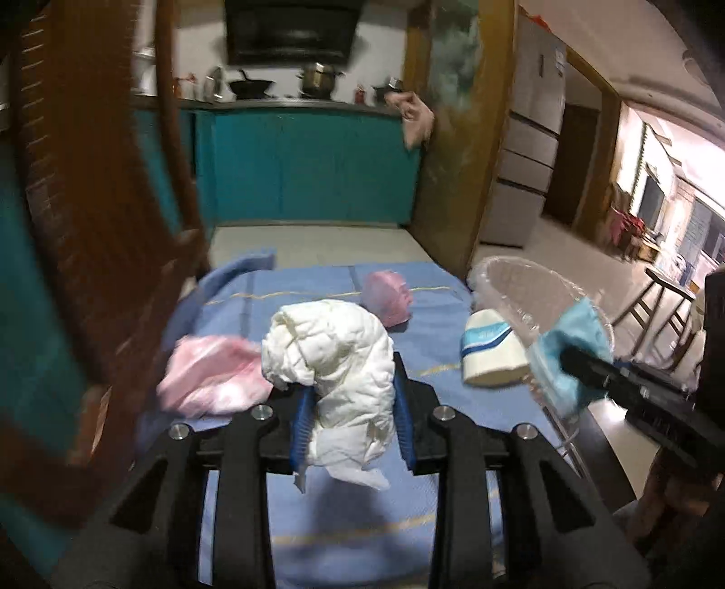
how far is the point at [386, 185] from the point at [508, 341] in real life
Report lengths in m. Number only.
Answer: 1.58
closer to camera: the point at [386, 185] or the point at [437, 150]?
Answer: point at [437, 150]
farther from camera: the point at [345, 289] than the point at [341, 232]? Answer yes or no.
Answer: no
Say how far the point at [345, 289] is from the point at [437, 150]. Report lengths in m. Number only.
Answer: 1.40
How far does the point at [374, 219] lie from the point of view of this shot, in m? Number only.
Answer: 1.82
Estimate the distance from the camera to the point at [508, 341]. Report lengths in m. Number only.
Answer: 0.29
